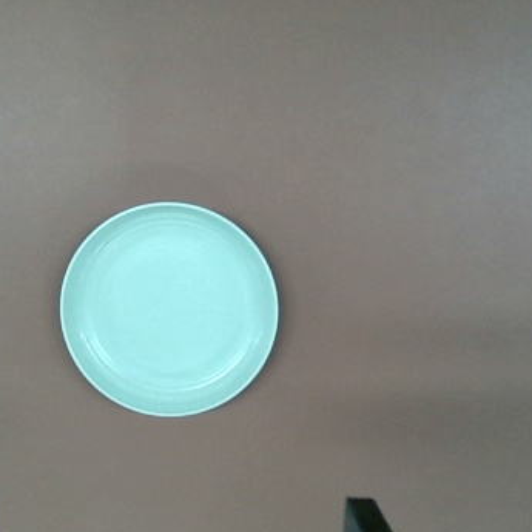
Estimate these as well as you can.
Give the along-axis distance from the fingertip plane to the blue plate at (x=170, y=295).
Something like 0.399 m.
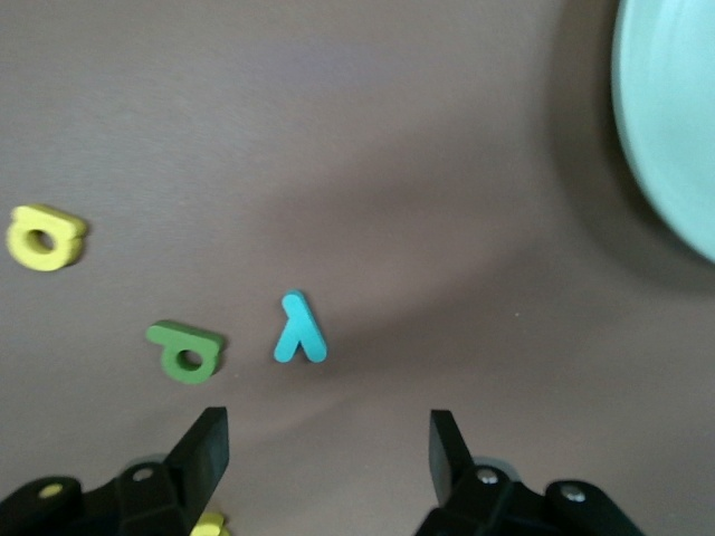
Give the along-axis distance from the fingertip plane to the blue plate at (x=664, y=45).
Something like 0.030 m.
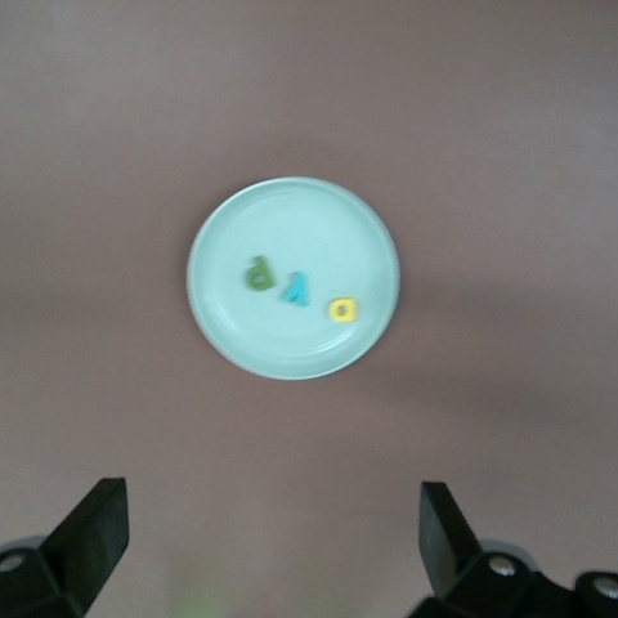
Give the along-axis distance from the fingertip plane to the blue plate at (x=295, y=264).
Something like 0.336 m.
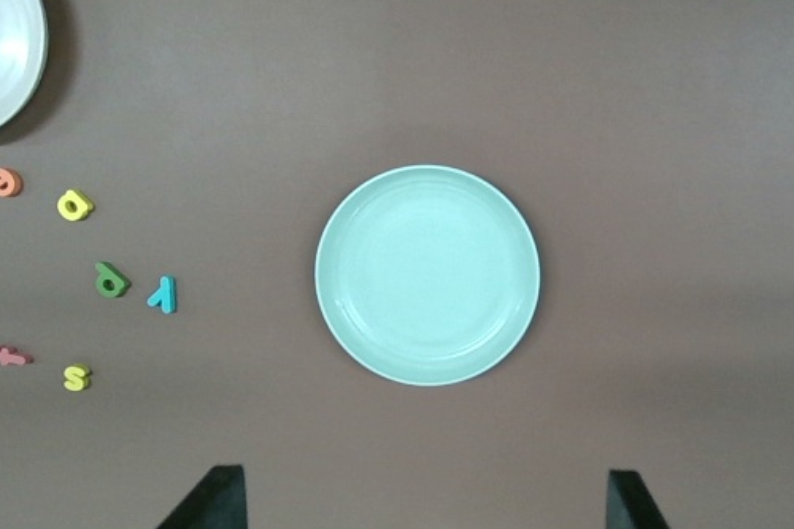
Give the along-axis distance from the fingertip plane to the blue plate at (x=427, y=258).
Something like 0.399 m.
